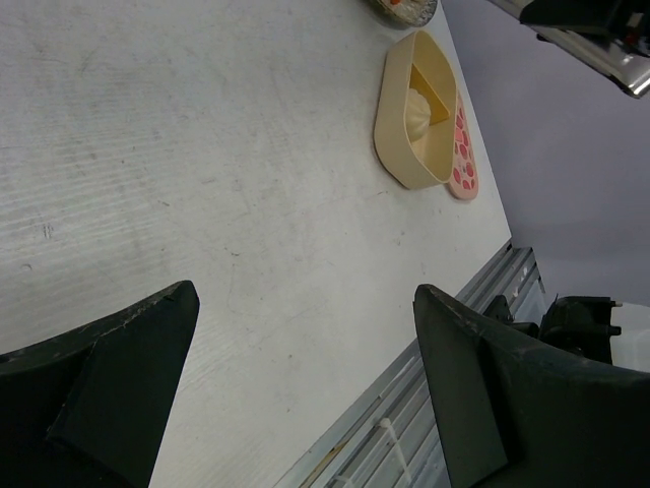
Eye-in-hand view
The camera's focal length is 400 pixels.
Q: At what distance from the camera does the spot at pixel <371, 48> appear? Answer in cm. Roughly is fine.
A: approx. 46 centimeters
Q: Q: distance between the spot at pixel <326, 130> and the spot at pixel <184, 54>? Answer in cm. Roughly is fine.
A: approx. 14 centimeters
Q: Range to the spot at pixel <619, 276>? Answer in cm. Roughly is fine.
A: approx. 66 centimeters
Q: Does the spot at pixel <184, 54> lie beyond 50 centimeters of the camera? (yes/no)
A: no
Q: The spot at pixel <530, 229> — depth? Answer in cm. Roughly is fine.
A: approx. 72 centimeters
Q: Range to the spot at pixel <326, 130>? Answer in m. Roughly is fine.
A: approx. 0.37 meters
